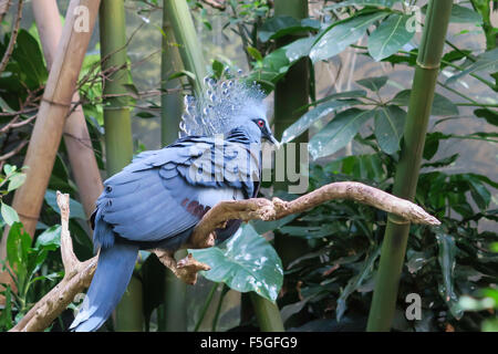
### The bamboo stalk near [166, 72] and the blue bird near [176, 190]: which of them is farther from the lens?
the bamboo stalk

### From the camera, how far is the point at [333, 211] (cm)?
254.8 centimetres

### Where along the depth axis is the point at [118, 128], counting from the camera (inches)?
90.4 inches

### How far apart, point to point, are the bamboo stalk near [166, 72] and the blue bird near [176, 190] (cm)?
105.4 centimetres

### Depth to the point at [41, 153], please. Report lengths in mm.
2125 millimetres

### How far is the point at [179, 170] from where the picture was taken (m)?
1.624 metres

